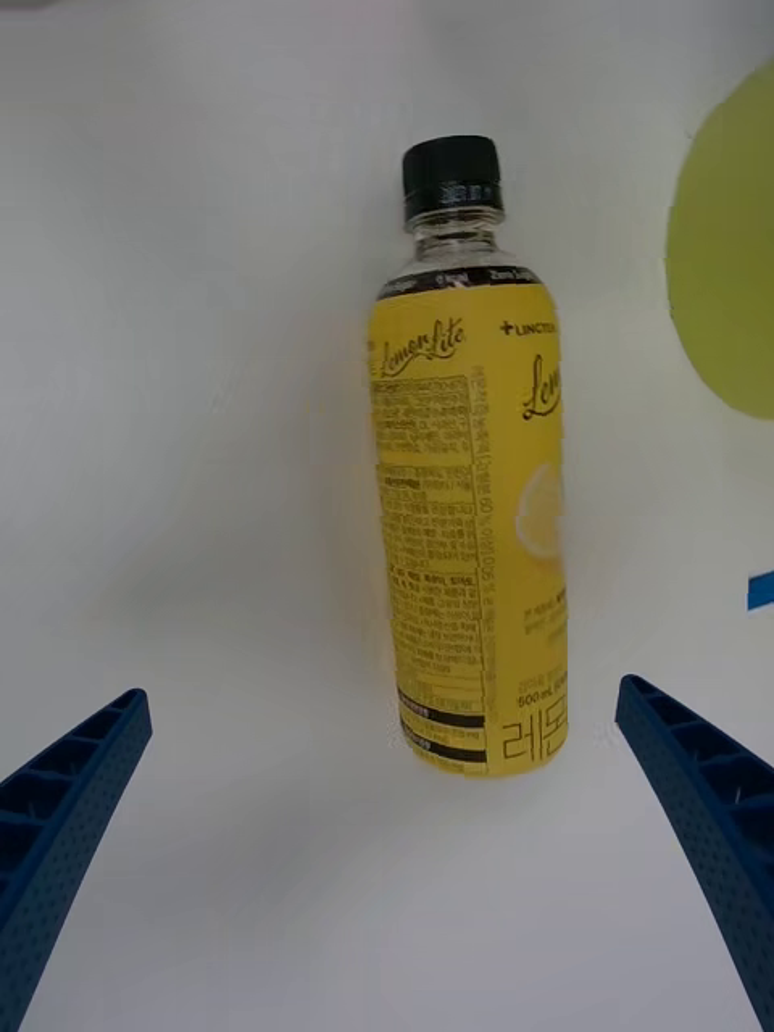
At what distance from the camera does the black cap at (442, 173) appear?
18.7 centimetres.
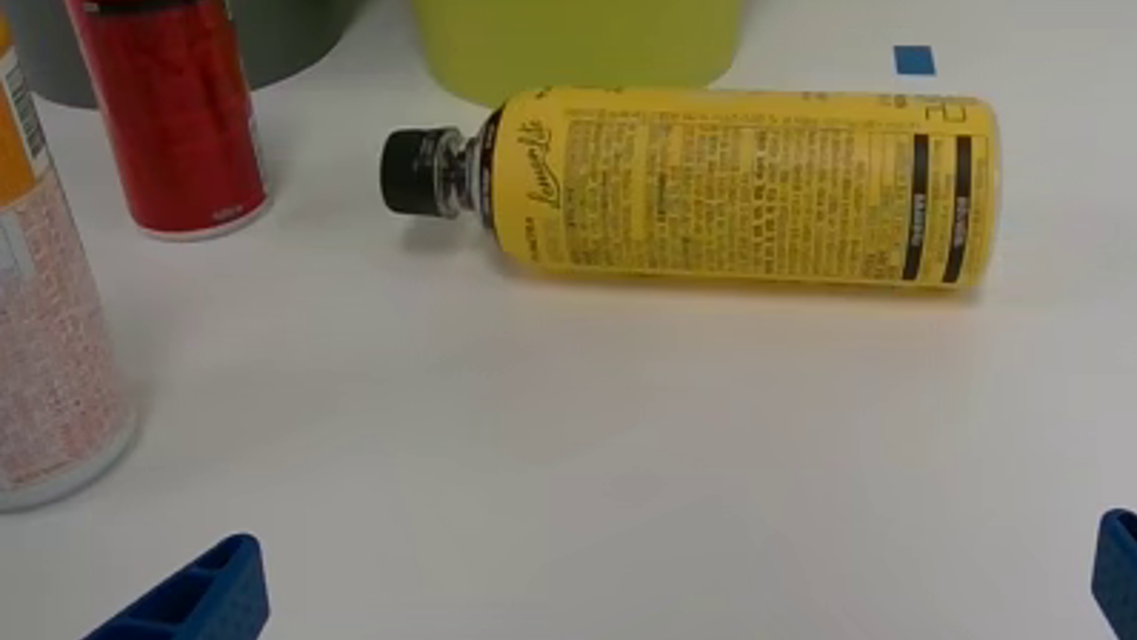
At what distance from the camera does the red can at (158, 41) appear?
38.3 centimetres.
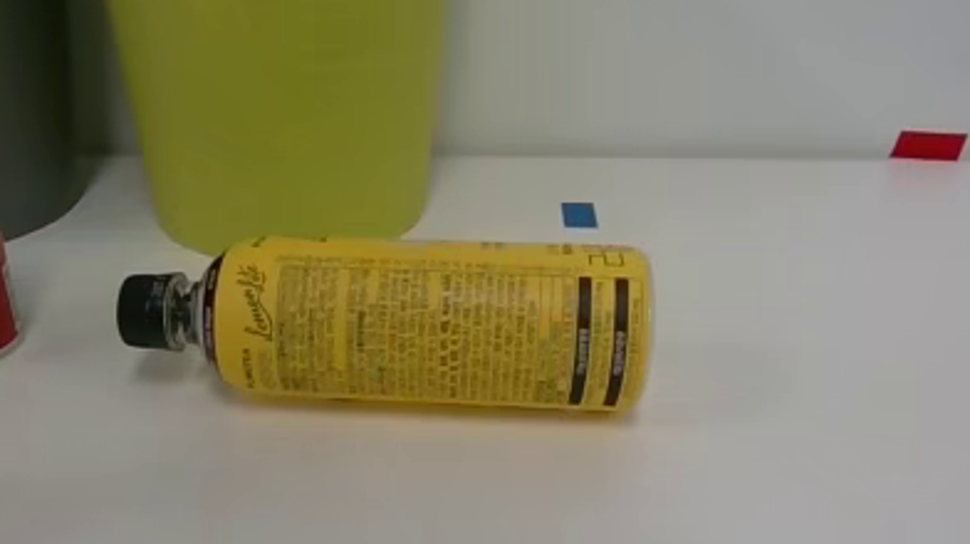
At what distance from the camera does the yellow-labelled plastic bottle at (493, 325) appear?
35.3 centimetres.
